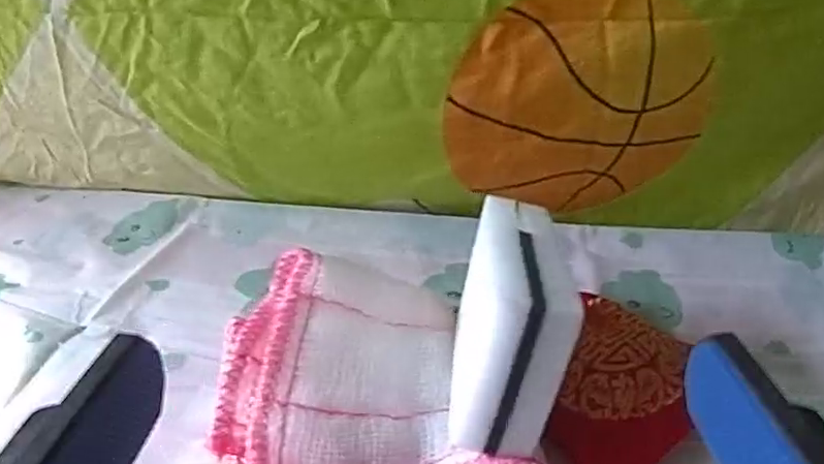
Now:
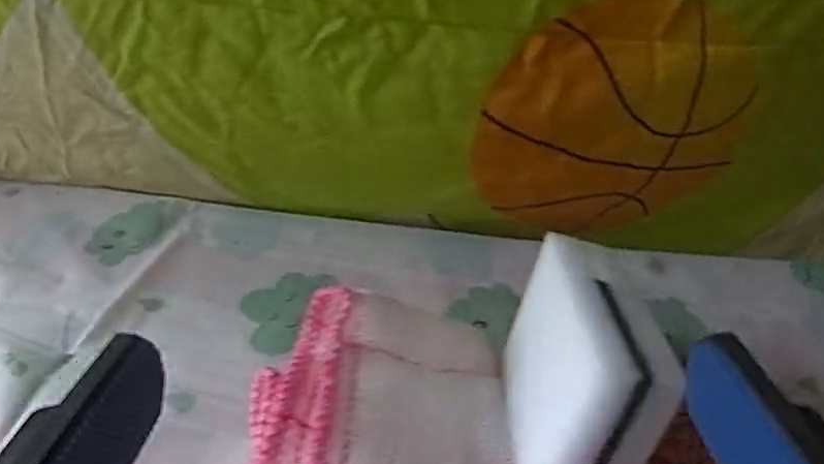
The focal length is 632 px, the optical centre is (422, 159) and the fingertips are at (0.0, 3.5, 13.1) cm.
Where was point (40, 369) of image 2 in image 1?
[55, 338]
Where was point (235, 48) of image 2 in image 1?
[227, 53]
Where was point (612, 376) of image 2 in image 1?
[513, 305]
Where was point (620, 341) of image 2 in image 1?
[523, 274]
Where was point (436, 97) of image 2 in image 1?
[406, 87]
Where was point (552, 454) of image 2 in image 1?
[473, 387]
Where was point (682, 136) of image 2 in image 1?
[643, 112]
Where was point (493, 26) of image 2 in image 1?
[451, 18]
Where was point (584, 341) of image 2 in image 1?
[497, 279]
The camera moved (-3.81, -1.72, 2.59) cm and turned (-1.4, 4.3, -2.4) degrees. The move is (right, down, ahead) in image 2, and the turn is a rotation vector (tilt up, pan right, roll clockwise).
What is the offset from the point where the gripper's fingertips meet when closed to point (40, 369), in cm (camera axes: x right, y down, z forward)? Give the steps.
In image 1: (55, 338)
Lens distortion: too large to triangulate
Depth ≈ 22.6 cm
Right of the camera ≈ -16.5 cm
Down from the camera ≈ 9.0 cm
Offset = (right, down, depth) - fingertips = (-16.5, 9.0, 22.6) - (0.0, 3.5, 13.1) = (-16.5, 5.5, 9.5) cm
Would closing now pinch that exact spot? no
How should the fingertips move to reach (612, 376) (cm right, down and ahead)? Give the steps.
In image 1: (513, 305)
Lens distortion: too large to triangulate
Depth ≈ 14.5 cm
Right of the camera ≈ 4.7 cm
Down from the camera ≈ 5.4 cm
Offset = (right, down, depth) - fingertips = (4.7, 5.4, 14.5) - (0.0, 3.5, 13.1) = (4.7, 1.9, 1.4) cm
Would closing now pinch that exact spot? no
